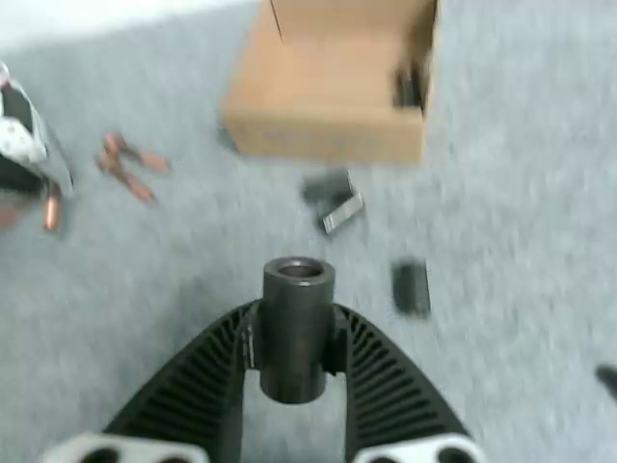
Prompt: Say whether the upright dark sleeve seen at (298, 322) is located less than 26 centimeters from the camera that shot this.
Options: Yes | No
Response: Yes

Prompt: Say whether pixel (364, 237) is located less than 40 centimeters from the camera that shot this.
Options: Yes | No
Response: Yes

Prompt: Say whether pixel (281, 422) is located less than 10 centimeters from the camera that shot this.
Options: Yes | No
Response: No

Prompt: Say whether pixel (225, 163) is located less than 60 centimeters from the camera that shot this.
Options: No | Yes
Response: Yes

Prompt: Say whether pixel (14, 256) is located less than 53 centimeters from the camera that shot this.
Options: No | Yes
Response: Yes

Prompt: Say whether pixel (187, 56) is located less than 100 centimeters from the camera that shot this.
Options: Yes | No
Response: Yes

